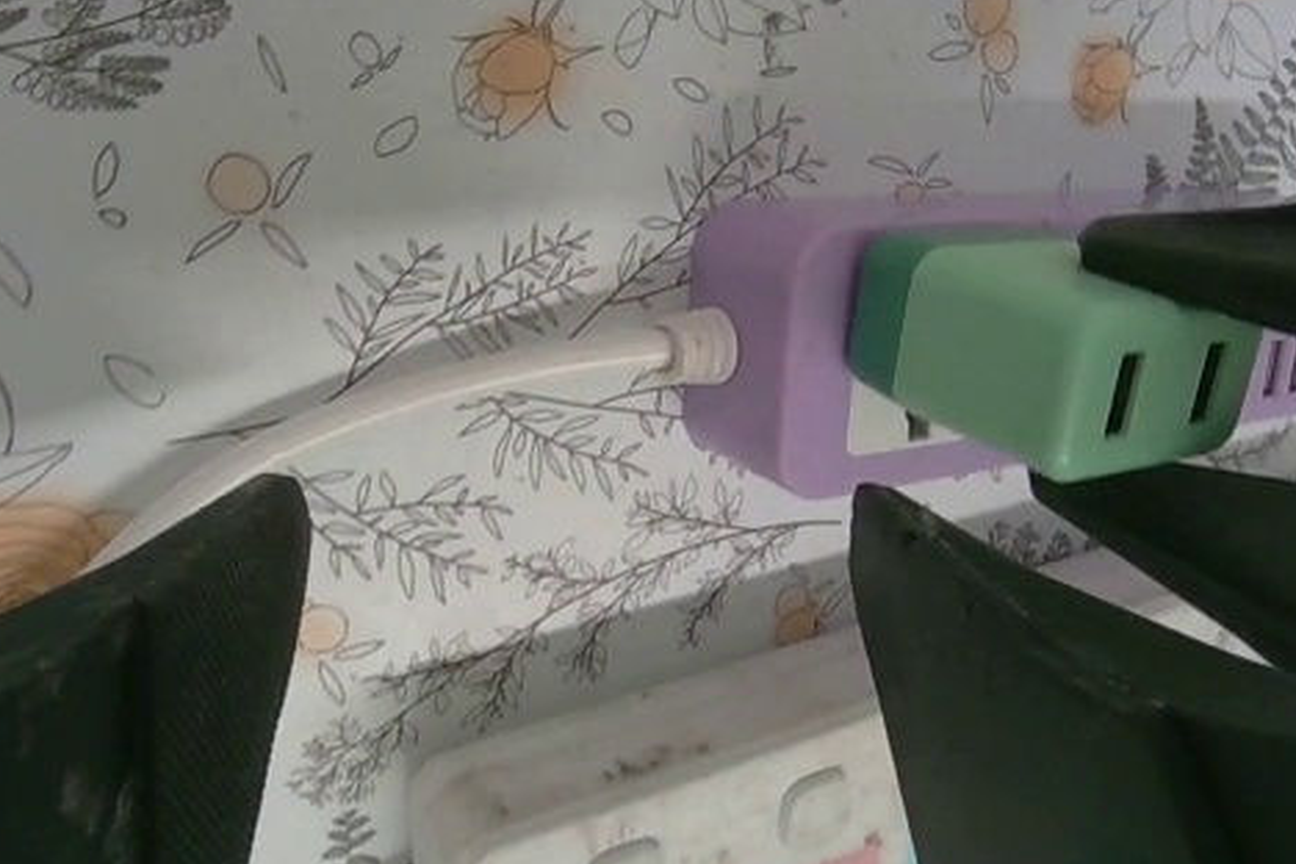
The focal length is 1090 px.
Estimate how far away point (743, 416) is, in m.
0.19
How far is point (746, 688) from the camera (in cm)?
21.7
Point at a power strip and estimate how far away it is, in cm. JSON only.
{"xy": [776, 264], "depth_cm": 18.1}
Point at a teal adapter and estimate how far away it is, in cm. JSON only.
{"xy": [1084, 375], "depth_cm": 14.3}
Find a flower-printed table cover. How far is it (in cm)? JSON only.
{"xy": [184, 70], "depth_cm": 15.8}
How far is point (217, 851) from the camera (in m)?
0.11
